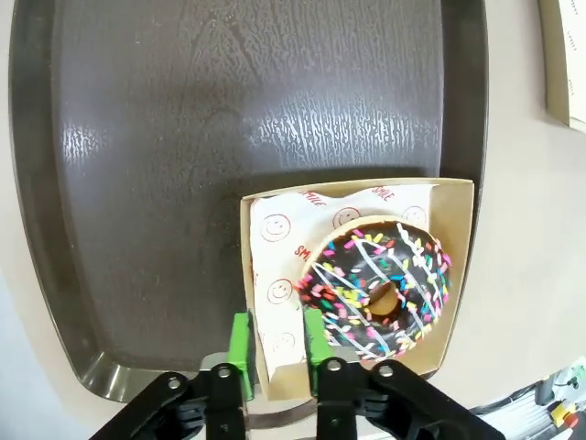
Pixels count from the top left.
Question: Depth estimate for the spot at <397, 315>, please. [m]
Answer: I'd estimate 0.188 m.

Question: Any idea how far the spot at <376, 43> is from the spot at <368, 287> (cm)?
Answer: It comes to 14.2 cm.

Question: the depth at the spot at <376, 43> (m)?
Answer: It's about 0.172 m away.

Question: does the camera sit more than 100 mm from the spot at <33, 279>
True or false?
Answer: true

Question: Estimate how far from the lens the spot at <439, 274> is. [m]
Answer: Roughly 0.183 m from the viewpoint.

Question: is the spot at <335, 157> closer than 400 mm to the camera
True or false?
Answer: true

